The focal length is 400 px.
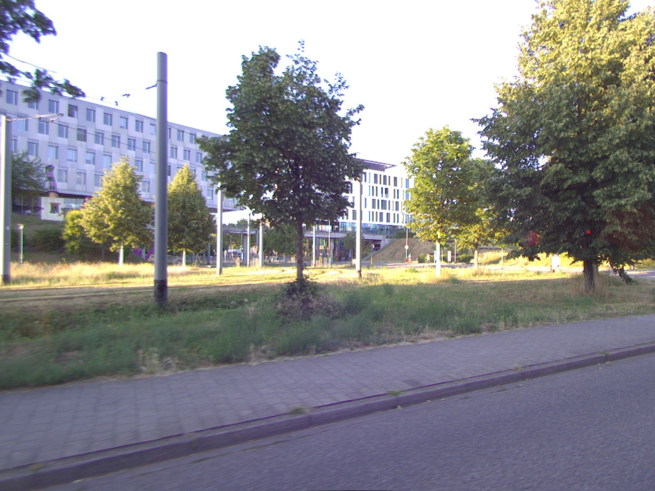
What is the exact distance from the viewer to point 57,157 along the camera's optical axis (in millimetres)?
72296

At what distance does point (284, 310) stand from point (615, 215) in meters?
9.95

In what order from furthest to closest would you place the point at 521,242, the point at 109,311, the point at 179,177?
1. the point at 179,177
2. the point at 521,242
3. the point at 109,311

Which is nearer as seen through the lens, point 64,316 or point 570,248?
point 64,316

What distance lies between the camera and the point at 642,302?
10876mm

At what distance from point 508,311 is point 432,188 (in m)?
15.6

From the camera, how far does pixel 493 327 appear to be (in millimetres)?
7492

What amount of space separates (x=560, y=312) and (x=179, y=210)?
3827 cm

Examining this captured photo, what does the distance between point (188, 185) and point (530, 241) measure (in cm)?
3506

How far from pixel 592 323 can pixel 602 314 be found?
1525mm

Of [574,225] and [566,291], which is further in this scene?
[574,225]

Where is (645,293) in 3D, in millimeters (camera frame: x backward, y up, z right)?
(-13961, -1697, 11669)

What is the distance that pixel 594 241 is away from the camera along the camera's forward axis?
11829 mm

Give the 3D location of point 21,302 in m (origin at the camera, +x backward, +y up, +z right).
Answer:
(-9.34, -1.21, -6.67)

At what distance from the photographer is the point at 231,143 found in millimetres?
8126

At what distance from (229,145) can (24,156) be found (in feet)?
254

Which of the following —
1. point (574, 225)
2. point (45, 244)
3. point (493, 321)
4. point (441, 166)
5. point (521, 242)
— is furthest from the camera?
point (45, 244)

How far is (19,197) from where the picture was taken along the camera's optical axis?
72695mm

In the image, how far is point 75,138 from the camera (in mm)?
74345

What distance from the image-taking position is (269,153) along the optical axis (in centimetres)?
774

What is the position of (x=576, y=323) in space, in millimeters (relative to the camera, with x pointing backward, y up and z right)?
(-8088, -1571, 5219)

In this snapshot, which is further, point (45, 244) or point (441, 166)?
point (45, 244)

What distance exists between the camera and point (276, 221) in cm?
846
